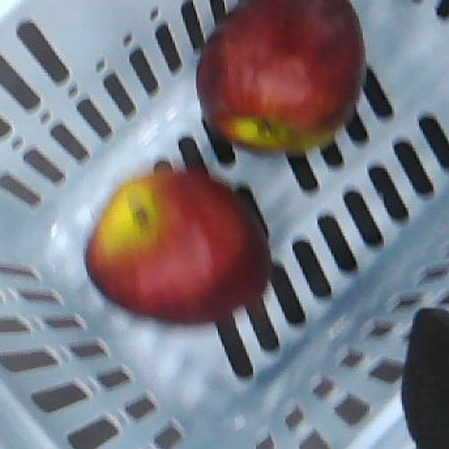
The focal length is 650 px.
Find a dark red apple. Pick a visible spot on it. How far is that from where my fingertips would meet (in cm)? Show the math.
Where the fingertips would meet: at (173, 356), depth ≈ 12.0 cm
Dark red apple: at (283, 63), depth ≈ 26.6 cm
Ahead = object depth - fingertip depth = 26.6 - 12.0 = 14.6 cm
Right of the fingertips ≈ 4.5 cm
Down from the fingertips ≈ -8.4 cm
Straight-line distance = sqrt(ahead^2 + right^2 + down^2) = sqrt(14.6^2 + 4.5^2 + (-8.4)^2) = 17.4 cm
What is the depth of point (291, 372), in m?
0.308
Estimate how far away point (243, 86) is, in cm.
27.3
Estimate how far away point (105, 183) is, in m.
0.337
